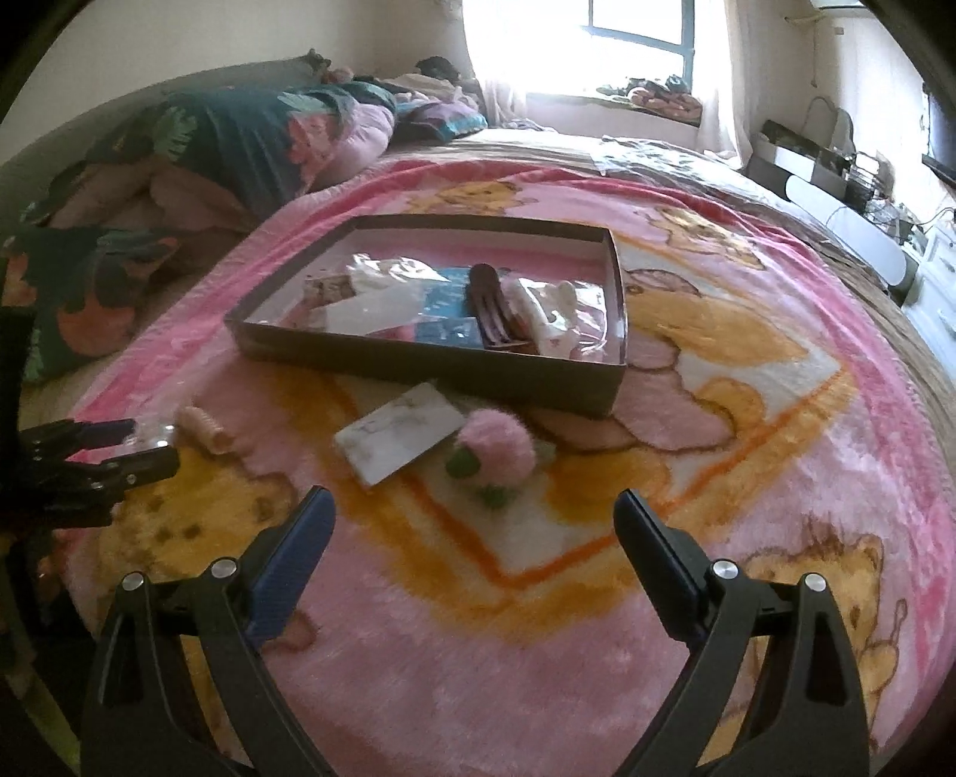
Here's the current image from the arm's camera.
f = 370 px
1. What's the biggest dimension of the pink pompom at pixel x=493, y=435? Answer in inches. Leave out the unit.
1.5
